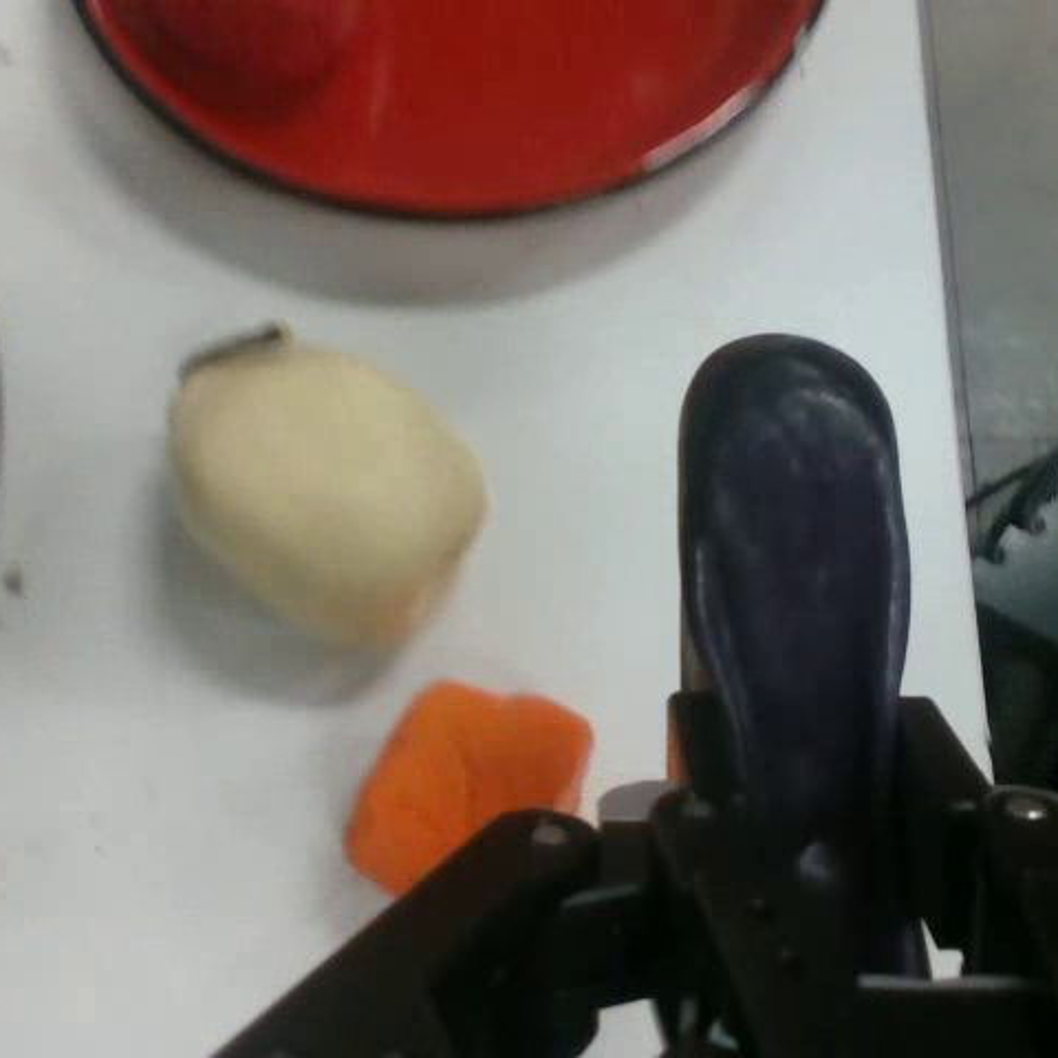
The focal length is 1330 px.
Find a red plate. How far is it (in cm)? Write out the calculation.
Pixel: (459, 109)
Edge pixels: (153, 108), (750, 108)
Size in pixels = 750 - 153 = 597 px
True size ≈ 17.6 cm
Distance from the camera = focal length * true size / size in pixels = 1330 * 17.6 / 597 = 39.2 cm
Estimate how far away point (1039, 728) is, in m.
0.825
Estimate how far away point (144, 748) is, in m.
0.369
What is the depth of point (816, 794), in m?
0.170
